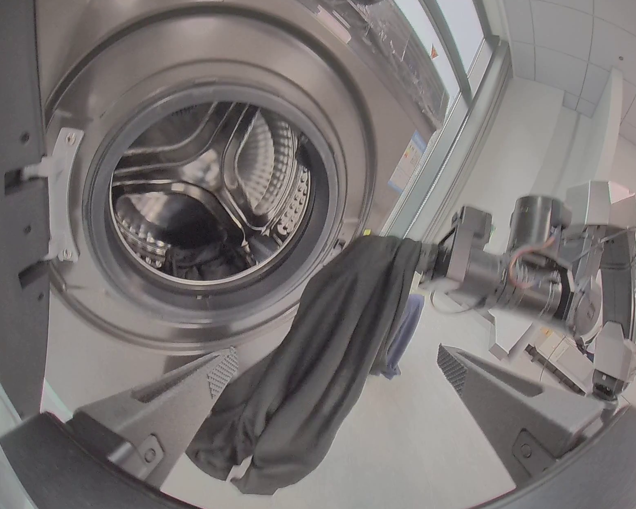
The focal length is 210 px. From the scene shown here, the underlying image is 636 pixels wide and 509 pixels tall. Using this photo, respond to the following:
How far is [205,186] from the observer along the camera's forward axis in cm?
44.7

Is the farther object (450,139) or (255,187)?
(450,139)

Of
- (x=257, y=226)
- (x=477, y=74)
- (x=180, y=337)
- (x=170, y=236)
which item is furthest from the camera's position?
(x=477, y=74)

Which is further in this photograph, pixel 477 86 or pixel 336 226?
pixel 477 86

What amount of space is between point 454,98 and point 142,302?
8.027 ft

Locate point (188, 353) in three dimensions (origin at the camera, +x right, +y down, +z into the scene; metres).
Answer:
(-0.220, 0.168, 0.312)

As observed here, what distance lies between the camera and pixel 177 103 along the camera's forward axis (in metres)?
0.137

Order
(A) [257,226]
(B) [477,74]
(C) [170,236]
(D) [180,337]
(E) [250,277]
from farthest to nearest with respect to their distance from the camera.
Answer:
(B) [477,74] > (A) [257,226] > (C) [170,236] > (E) [250,277] > (D) [180,337]

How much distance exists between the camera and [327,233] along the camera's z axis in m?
0.340

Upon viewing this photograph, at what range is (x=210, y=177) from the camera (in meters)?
0.439

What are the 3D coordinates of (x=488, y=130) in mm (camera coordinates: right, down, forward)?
(1818, -1326, 1627)

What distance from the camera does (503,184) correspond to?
1655 millimetres

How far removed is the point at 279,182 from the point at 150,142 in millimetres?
335

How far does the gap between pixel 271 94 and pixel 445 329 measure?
1.705m

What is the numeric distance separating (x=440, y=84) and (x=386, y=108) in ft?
0.509

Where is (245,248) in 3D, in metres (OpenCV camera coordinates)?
(-0.200, -0.014, 0.571)

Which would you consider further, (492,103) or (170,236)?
(492,103)

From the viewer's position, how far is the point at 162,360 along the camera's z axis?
0.940 ft

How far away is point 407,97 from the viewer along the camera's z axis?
255 millimetres

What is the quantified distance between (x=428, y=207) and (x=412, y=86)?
1.921 meters

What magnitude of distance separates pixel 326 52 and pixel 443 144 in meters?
2.073

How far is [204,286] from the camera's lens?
34.4cm

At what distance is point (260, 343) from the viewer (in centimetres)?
41.5
